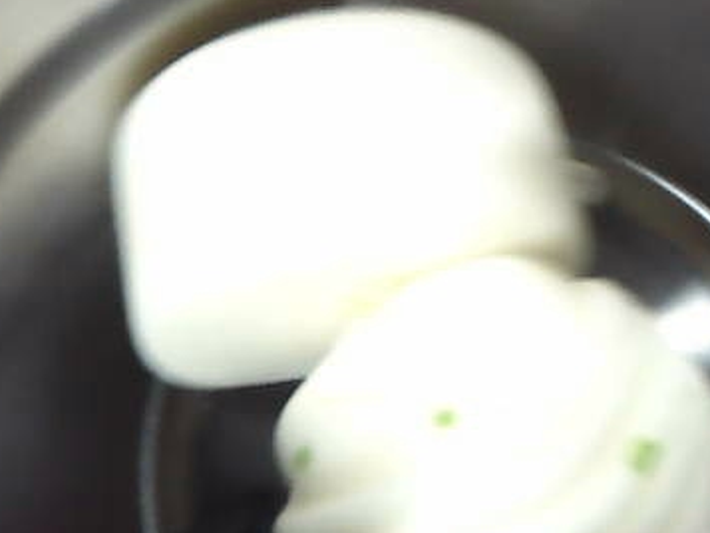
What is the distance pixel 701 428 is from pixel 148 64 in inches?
3.20

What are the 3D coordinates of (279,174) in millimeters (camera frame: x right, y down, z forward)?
(-9, -11, 111)

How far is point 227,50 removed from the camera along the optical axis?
0.116 metres

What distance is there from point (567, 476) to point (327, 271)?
38mm

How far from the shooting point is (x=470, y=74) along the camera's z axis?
113mm

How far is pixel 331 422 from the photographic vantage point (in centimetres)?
10.5

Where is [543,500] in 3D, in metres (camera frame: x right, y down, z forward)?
(0.020, 0.025, 0.093)

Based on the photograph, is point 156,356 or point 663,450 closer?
point 663,450

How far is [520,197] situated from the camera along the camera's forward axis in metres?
0.109

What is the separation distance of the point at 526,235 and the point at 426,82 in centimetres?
2.3

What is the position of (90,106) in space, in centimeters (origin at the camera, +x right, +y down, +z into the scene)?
(-3.3, -2.0, 12.1)

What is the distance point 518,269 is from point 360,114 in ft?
0.090

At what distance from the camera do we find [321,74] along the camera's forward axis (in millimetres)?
113

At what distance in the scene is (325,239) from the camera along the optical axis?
10.9 centimetres

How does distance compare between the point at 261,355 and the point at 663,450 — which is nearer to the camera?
the point at 663,450

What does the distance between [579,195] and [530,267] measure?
1.10 inches

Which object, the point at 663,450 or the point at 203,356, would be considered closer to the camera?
the point at 663,450

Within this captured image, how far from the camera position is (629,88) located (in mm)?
117

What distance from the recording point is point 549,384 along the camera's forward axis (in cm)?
9.7

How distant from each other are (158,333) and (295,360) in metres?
0.017

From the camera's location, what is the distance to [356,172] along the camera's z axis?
0.110 metres
